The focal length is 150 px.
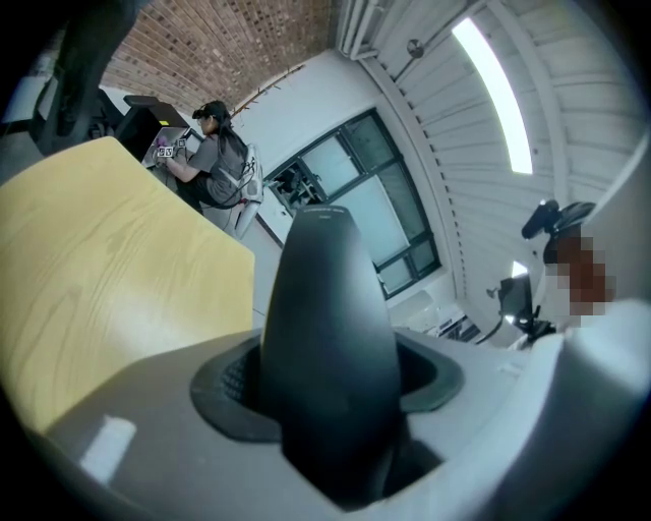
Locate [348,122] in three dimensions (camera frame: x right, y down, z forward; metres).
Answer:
(0.316, -2.037, 1.905)

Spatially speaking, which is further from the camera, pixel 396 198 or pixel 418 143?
pixel 396 198

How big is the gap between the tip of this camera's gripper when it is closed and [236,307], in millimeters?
328

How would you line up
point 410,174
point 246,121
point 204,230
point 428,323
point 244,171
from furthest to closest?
point 428,323, point 410,174, point 246,121, point 244,171, point 204,230

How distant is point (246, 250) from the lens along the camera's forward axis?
494mm

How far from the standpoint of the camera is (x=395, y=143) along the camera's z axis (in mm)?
2072

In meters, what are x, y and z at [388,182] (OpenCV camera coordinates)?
(1.016, -1.234, 2.353)

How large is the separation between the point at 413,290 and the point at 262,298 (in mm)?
2979

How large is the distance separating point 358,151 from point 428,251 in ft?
8.071

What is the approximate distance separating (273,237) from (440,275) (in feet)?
11.175

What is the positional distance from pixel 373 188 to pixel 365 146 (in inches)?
27.84

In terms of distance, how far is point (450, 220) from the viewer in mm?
2246

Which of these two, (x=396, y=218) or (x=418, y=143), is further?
(x=396, y=218)

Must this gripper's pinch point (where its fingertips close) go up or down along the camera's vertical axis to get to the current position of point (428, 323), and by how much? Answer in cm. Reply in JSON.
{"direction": "down", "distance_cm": 135.2}

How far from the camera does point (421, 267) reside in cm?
312.7

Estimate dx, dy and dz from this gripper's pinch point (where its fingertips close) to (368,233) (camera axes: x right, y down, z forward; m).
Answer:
(0.722, -0.451, 2.558)

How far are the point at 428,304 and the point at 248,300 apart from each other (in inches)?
122.85

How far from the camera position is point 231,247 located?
1.420 feet

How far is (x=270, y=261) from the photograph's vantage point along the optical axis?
6.320 ft

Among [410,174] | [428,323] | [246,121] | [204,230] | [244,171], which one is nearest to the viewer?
[204,230]

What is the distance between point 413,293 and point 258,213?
10.869 ft

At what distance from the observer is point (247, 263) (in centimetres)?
46.5

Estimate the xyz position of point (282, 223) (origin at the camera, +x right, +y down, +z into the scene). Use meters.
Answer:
(-0.701, -0.502, 2.292)

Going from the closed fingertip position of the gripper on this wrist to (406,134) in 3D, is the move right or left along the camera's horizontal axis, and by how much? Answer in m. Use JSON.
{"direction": "right", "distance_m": 1.137}

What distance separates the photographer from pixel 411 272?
3.094m

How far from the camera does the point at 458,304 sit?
3100mm

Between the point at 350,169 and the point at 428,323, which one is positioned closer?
the point at 350,169
